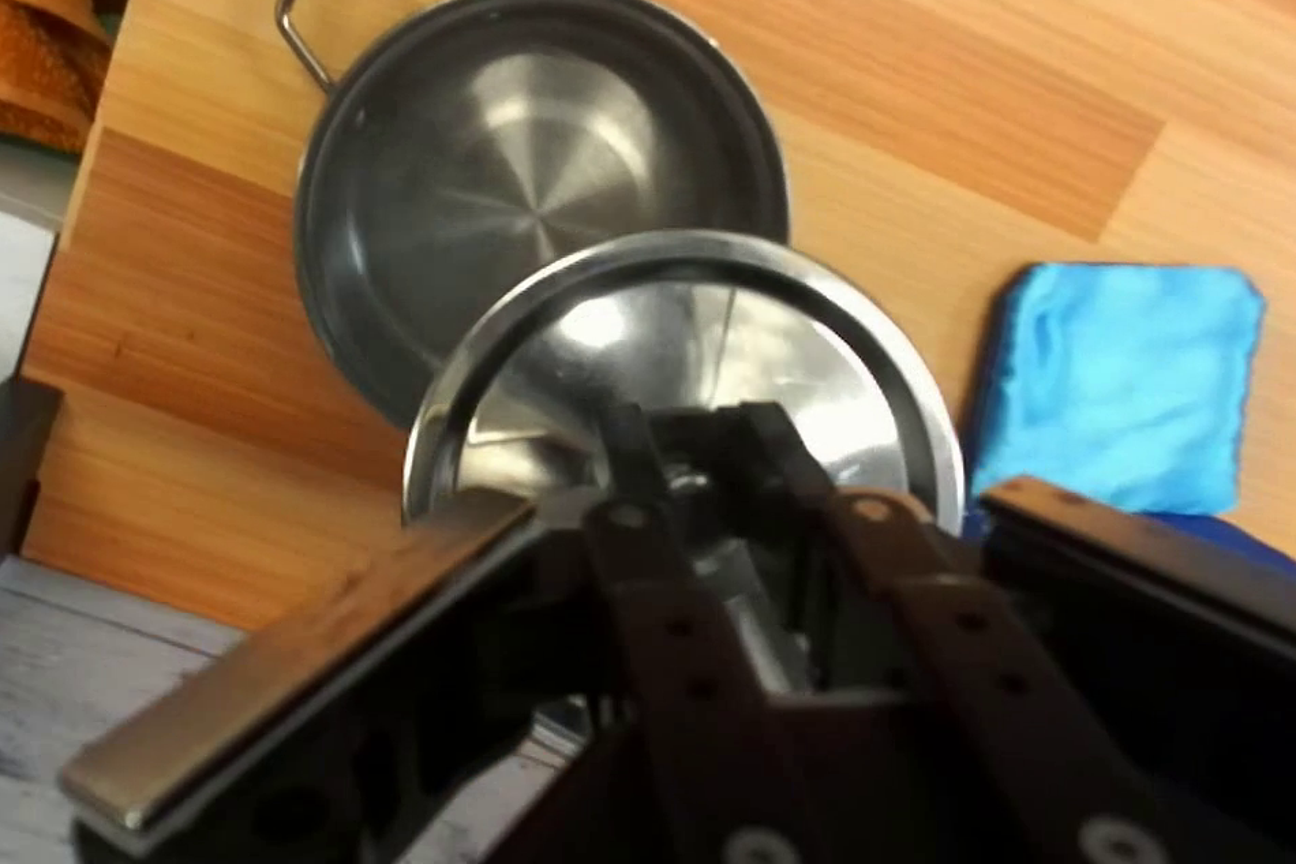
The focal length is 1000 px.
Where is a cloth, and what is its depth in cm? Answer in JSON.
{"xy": [1109, 415], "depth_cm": 24.8}
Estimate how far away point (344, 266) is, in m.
0.227
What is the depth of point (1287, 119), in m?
0.236
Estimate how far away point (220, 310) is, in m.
0.241
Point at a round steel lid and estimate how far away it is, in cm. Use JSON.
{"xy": [680, 320], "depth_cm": 17.9}
